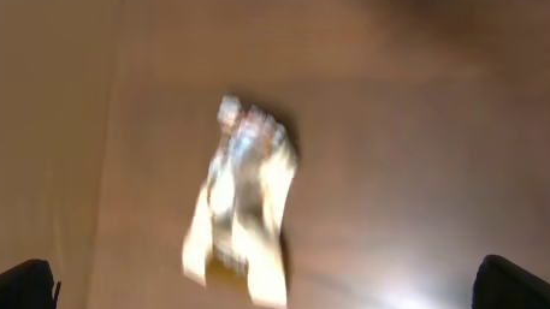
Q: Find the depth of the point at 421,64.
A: 43.4 cm
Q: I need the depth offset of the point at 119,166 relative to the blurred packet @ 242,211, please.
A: 12.8 cm
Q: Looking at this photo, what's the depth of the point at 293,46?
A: 48.7 cm
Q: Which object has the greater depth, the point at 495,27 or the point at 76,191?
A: the point at 76,191
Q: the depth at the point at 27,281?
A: 8.1 cm
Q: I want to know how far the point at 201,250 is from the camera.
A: 50.7 cm
